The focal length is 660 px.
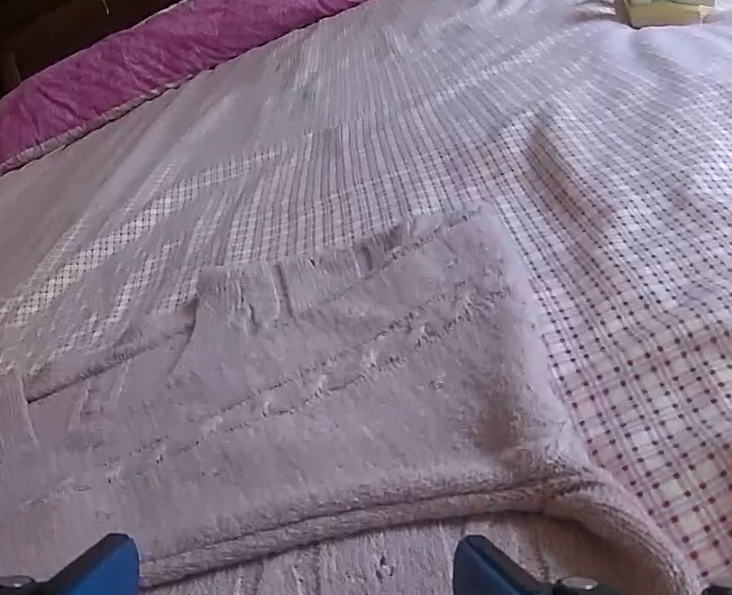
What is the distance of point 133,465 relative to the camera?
0.29 meters

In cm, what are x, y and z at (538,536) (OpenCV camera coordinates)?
(5.5, 7.2, 19.4)

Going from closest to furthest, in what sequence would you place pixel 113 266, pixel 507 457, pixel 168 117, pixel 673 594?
pixel 673 594, pixel 507 457, pixel 113 266, pixel 168 117

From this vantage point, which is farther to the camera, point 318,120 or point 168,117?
point 168,117

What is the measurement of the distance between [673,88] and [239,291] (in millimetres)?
351

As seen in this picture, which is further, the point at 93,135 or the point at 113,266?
the point at 93,135

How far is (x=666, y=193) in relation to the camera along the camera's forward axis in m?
0.34

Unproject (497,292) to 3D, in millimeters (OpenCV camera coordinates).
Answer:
(58, -3, 295)

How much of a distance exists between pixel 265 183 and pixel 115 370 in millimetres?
249

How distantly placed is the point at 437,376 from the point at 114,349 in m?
0.23

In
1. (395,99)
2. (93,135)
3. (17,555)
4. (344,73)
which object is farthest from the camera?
(93,135)

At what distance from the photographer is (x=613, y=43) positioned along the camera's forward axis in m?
0.61

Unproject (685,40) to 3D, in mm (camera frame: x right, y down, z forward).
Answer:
(310, -255, 564)

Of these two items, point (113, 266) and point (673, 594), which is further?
point (113, 266)

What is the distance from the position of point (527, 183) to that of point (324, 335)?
17.8 centimetres

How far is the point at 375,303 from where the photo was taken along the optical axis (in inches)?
12.91

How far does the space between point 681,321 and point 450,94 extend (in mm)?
420

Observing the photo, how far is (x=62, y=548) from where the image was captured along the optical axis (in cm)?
25.8

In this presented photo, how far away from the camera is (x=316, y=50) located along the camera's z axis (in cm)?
113.8

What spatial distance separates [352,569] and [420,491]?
0.114 ft

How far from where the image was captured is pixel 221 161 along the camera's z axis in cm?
70.2

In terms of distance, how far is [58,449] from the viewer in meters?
0.33

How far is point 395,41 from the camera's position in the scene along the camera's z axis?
3.169 ft
